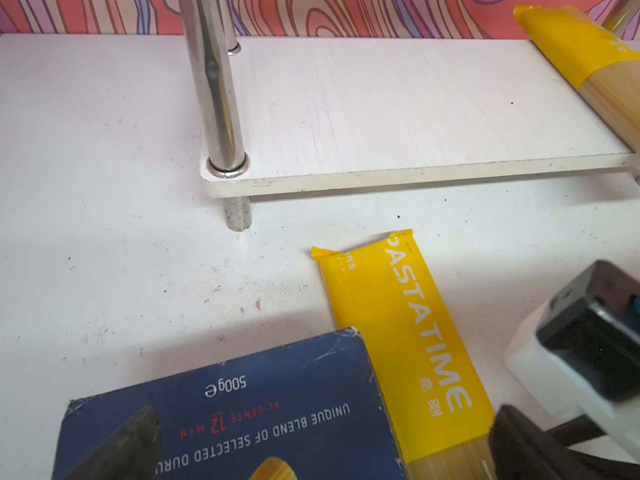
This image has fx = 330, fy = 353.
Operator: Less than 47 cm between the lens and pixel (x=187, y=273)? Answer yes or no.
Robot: yes
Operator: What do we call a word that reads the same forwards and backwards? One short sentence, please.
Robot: It is called a palindrome.
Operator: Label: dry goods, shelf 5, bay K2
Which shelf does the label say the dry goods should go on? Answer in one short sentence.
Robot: The label says they should go on shelf 5.
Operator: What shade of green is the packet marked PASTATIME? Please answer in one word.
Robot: Yellow
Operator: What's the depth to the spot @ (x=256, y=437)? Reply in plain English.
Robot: Along the camera's viewing axis, the spot @ (x=256, y=437) is 14.8 cm out.
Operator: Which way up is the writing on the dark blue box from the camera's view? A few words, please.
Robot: Upside down
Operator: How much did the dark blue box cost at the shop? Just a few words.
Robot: Can't tell from the photo
